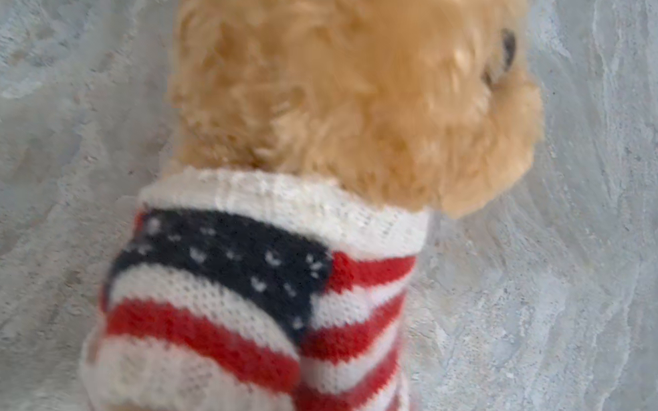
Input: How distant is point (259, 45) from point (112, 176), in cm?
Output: About 13.8 cm.
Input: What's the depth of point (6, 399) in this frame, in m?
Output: 0.166 m, roughly.
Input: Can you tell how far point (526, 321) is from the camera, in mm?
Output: Maybe 307 mm.
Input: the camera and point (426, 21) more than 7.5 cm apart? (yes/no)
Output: yes
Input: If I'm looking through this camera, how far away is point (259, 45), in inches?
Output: The camera is 4.2 in from point (259, 45).
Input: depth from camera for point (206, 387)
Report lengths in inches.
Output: Point (206, 387) sits about 3.5 in away.
